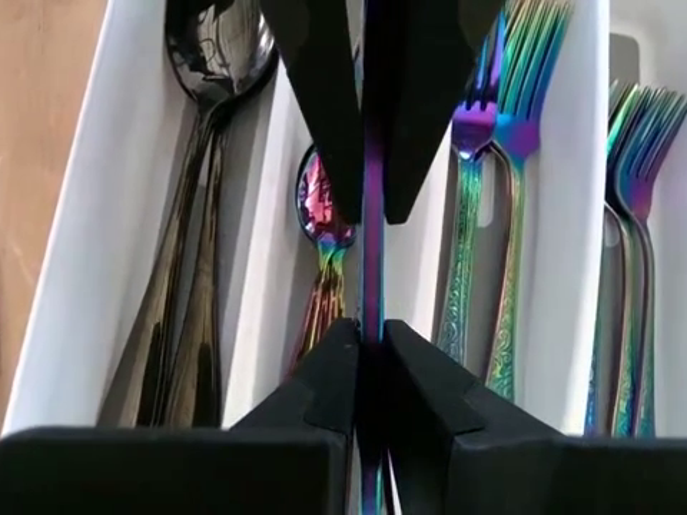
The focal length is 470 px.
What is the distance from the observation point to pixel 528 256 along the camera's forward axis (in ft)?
0.653

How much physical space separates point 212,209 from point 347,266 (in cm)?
5.9

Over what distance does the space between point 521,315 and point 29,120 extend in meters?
0.225

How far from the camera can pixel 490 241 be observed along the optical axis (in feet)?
0.660

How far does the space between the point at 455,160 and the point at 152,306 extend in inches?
5.49

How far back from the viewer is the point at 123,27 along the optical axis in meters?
0.153

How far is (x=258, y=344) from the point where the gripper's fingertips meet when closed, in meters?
0.069

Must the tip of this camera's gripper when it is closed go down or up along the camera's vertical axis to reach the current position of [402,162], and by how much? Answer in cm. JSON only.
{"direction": "up", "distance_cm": 3.9}

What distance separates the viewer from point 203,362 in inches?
6.77

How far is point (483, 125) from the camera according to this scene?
207 mm

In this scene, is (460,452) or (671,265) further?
(671,265)

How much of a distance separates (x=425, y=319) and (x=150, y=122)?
13.1 centimetres

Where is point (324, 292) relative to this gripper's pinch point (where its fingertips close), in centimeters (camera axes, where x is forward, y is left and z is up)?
(7.5, 1.3, 0.6)

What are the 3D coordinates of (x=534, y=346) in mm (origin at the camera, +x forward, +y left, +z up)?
(190, -77, -36)

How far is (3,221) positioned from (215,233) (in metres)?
0.088

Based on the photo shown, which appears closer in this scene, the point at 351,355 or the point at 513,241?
the point at 351,355

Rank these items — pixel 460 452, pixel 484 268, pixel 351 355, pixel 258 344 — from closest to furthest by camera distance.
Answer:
pixel 460 452 → pixel 351 355 → pixel 258 344 → pixel 484 268

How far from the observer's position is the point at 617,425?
19.0 centimetres

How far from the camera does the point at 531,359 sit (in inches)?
7.44

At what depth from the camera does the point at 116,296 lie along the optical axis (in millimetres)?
168

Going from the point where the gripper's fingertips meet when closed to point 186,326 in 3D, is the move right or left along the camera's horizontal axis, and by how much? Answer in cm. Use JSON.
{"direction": "left", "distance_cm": 6.5}

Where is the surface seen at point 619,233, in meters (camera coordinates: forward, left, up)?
(0.207, -0.121, 0.010)

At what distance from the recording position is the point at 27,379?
128 millimetres

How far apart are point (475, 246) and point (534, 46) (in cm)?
9.5

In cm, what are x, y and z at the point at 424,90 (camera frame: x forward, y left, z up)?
(8.4, -1.4, 3.0)

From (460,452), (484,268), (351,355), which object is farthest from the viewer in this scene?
(484,268)
